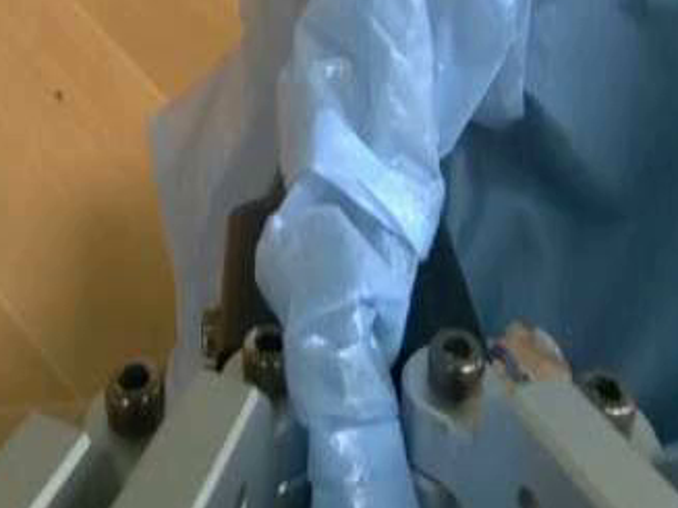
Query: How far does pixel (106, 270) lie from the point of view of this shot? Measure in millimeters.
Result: About 394mm
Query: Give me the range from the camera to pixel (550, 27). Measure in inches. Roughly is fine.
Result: About 8in
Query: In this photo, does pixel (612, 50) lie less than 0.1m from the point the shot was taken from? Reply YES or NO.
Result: NO
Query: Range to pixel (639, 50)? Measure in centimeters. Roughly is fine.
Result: About 21cm
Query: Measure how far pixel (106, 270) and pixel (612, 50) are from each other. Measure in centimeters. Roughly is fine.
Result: About 30cm
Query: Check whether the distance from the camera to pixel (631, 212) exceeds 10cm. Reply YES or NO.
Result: YES
